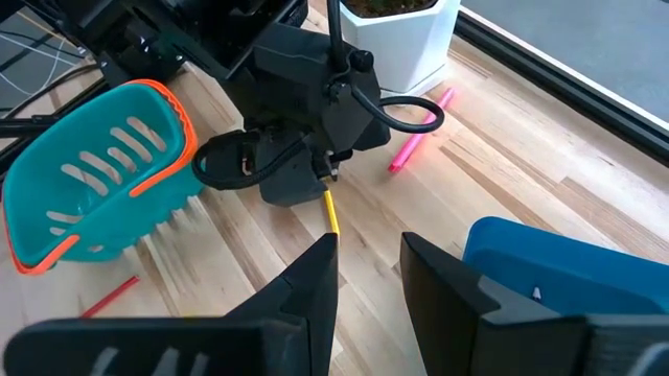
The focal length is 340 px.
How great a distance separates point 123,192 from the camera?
343 mm

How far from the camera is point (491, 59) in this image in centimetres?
43.3

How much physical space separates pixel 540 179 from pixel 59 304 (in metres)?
0.600

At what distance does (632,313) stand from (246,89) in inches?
15.07

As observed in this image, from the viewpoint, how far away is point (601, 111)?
0.363 meters

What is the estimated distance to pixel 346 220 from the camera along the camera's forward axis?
39.1 centimetres

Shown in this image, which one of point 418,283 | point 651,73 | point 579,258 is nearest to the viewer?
point 418,283

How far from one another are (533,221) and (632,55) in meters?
1.518

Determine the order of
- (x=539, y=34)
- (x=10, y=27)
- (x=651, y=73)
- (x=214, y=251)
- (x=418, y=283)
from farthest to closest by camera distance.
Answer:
(x=10, y=27) → (x=539, y=34) → (x=651, y=73) → (x=214, y=251) → (x=418, y=283)

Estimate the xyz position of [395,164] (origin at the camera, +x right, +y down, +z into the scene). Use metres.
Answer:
(0.063, -0.028, 0.389)

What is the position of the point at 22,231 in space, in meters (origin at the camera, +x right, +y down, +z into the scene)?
(-0.361, 0.048, 0.380)

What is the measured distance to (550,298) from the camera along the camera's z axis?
31.8 centimetres

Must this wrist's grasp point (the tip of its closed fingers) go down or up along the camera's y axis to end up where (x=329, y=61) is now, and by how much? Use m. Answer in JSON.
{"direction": "up", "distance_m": 0.097}

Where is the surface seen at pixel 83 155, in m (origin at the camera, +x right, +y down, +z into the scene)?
(-0.346, -0.045, 0.450)

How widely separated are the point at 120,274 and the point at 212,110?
254 mm

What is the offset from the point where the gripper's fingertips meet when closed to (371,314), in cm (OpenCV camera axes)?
(2.1, 11.1, 23.8)

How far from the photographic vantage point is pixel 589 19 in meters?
1.469

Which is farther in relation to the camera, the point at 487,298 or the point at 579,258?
the point at 579,258

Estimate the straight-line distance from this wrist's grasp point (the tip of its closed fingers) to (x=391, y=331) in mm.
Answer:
262

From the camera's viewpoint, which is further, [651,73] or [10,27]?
[10,27]

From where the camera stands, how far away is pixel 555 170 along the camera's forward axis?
363 millimetres

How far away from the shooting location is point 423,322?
84 millimetres

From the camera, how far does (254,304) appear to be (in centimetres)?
6.1

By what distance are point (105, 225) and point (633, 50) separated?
1.858m

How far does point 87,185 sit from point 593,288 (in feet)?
2.042

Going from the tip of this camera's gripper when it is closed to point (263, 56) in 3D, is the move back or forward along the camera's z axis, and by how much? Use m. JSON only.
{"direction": "forward", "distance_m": 0.106}

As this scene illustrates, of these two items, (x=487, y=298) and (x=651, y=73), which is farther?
(x=651, y=73)
